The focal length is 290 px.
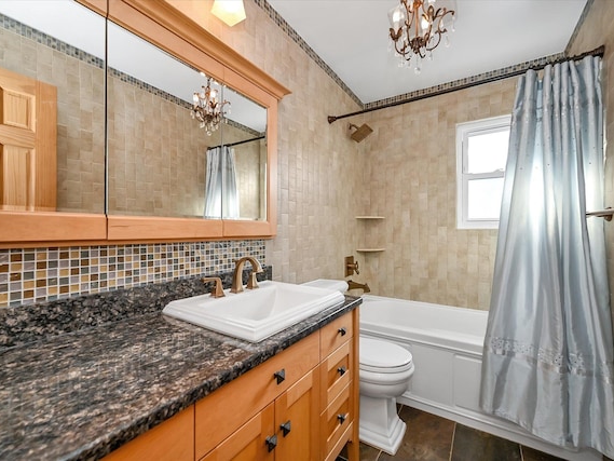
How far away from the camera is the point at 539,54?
2334 millimetres

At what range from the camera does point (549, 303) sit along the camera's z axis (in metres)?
1.71

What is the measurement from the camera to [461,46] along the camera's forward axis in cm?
222

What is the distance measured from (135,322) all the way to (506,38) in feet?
9.49

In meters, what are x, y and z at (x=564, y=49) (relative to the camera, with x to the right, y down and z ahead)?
(1.95, -1.37, 2.25)

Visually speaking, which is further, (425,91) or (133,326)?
(425,91)

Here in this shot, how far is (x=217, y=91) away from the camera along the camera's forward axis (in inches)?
54.7

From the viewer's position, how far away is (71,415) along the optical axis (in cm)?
52

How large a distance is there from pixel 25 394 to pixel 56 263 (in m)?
0.44

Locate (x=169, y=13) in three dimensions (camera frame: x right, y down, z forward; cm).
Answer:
(-54, -85, 113)

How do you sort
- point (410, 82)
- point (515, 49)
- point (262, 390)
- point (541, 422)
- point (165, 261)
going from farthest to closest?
point (410, 82) > point (515, 49) > point (541, 422) > point (165, 261) > point (262, 390)

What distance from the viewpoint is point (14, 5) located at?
79cm

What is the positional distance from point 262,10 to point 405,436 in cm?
272

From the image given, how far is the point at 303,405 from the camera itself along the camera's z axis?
1053 millimetres

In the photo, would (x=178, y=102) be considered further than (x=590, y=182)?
No

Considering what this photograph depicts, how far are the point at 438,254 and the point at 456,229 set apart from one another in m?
0.28

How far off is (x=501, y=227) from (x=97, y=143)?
2.26m

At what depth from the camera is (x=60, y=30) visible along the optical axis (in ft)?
2.89

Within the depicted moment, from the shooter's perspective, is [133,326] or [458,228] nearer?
[133,326]

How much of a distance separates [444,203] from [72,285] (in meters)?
2.76

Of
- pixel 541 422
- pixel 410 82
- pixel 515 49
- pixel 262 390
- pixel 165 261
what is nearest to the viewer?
pixel 262 390

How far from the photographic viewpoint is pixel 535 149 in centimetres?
186

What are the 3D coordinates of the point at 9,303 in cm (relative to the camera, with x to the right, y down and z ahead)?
(-84, 21, 80)
